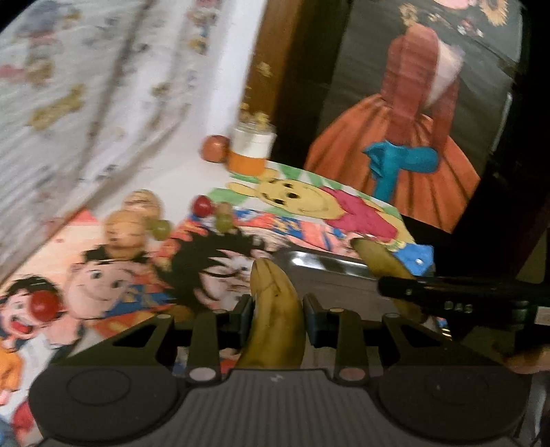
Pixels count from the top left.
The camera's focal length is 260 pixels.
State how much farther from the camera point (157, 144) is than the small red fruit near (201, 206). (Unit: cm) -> The additional distance from the camera to point (157, 144), beyond the small red fruit near (201, 206), is 5.3 centimeters.
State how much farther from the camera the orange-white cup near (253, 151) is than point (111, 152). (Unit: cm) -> The additional distance from the camera to the orange-white cup near (253, 151), beyond point (111, 152), is 21.4 centimeters.
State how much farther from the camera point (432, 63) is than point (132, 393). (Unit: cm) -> The additional distance from the camera to point (432, 63), beyond point (132, 393), is 49.1 centimeters.
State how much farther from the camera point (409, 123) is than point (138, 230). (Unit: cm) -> The additional distance from the camera to point (409, 123), beyond point (138, 230), is 42.3 centimeters.
